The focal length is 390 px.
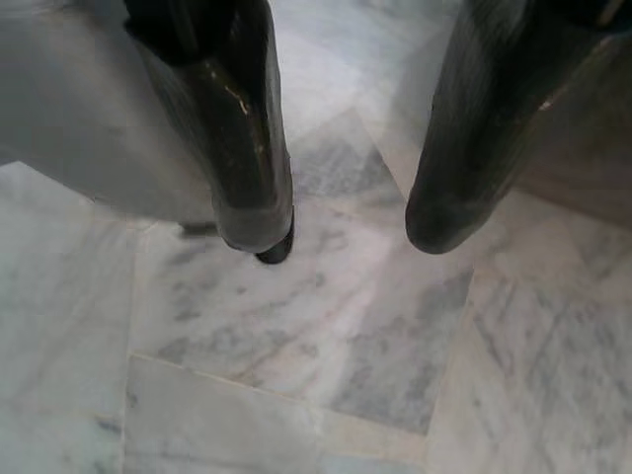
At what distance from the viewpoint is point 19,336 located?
0.622m

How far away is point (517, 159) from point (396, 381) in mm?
616

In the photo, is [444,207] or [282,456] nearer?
[444,207]

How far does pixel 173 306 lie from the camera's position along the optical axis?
2.041ft

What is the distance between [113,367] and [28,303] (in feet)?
0.568

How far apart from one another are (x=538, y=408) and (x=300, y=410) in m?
0.388

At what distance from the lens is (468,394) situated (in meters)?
0.625

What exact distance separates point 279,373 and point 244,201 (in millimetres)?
593

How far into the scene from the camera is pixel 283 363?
2.037 ft

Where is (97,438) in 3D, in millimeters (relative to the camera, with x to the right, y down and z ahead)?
(-355, 318, 618)

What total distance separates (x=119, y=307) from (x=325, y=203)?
1.212 feet

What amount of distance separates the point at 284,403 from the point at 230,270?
0.753 feet

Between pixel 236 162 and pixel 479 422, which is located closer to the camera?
pixel 236 162

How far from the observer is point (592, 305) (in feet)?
2.088

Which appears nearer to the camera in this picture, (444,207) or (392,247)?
(444,207)

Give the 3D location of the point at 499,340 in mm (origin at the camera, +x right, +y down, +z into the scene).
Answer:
(294, 162, 630)

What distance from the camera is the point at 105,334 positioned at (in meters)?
0.621

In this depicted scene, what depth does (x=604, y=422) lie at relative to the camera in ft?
2.068

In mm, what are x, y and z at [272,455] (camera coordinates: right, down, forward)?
(-74, 343, 616)

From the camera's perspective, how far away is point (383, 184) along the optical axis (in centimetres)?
62.9

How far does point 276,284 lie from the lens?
0.624 metres
